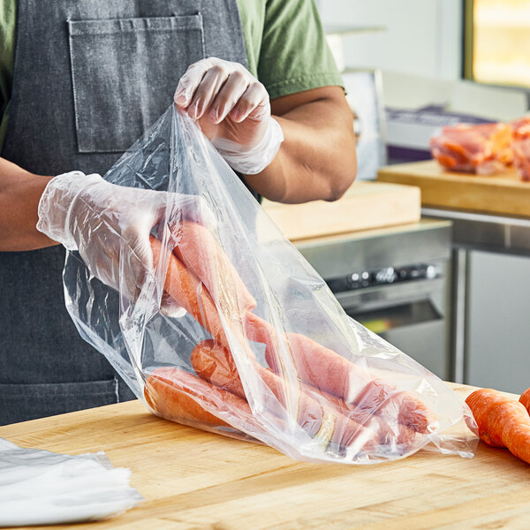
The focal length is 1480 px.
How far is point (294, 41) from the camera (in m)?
1.88
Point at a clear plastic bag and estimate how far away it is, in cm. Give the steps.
Pixel: (251, 326)
Edge pixels: (106, 177), (470, 453)
Size in pixels = √((470 − 106)² + (453 − 177)²) = 457 px
Actual size ≈ 46.2 cm
Depth = focal length × actual size ÷ size in pixels = 1480 × 46.2 ÷ 457 = 149.6 cm
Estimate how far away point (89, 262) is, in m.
1.52
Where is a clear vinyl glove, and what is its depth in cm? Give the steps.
Pixel: (115, 226)
Edge pixels: (39, 203), (210, 224)
Size in pixels = √((210 − 39)² + (224 − 203)²) = 172 px
Actual size ≈ 17.7 cm
Depth = focal length × actual size ÷ size in pixels = 1480 × 17.7 ÷ 172 = 152.3 cm
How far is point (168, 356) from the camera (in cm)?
150.7
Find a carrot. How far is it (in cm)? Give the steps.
Pixel: (306, 407)
Edge pixels: (193, 351), (372, 446)
Size in pixels = √((372 − 193)² + (446 − 351)²) = 203 px
Actual size ≈ 20.0 cm
Depth = focal length × actual size ÷ size in pixels = 1480 × 20.0 ÷ 203 = 145.8 cm
